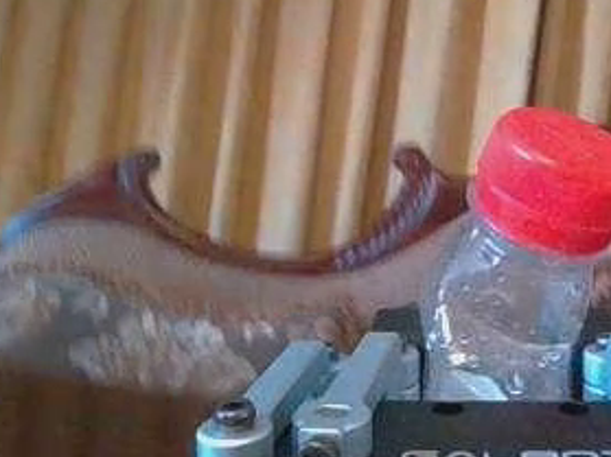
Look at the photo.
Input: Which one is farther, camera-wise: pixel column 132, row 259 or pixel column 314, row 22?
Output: pixel column 314, row 22
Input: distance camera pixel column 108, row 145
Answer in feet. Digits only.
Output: 8.0
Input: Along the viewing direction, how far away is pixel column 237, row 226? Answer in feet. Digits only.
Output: 7.9
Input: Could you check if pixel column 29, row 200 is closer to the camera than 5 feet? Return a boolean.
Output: false
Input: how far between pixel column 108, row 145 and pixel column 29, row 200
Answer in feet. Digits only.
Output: 0.9
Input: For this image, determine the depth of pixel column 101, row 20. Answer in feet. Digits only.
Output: 7.9
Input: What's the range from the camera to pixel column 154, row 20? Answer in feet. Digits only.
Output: 7.8
